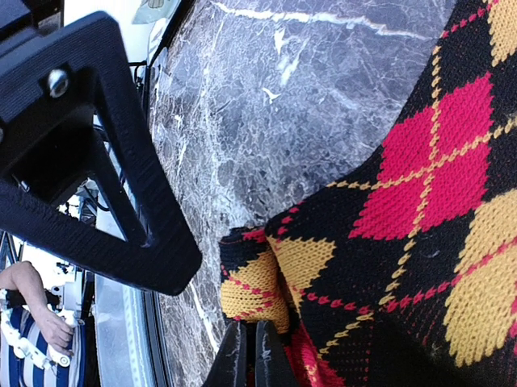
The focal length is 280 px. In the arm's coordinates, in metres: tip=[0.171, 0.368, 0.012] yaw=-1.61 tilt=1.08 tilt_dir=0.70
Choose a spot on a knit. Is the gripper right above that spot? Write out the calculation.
Knit: at (386, 272)
Going straight down, the gripper lands at: (277, 329)
Offset right in the picture ≈ 0.051 m
Offset up in the picture ≈ 0.023 m
Picture right, in the arm's axes = (cos(yaw), sin(yaw)) = (cos(-1.61), sin(-1.61)) = (-0.039, -0.999)
Picture up, in the arm's axes = (-sin(yaw), cos(yaw)) = (0.999, -0.039)
Move = offset right × picture right + offset up × picture up = 0.051 × (-0.039, -0.999) + 0.023 × (0.999, -0.039) = (0.021, -0.052) m
New position = tip + move = (0.171, 0.368) + (0.021, -0.052) = (0.192, 0.316) m
Length of the move = √(0.021² + (-0.052)²) = 0.056 m
Lined up (within 0.02 m)? 0.056 ≥ 0.02, so no
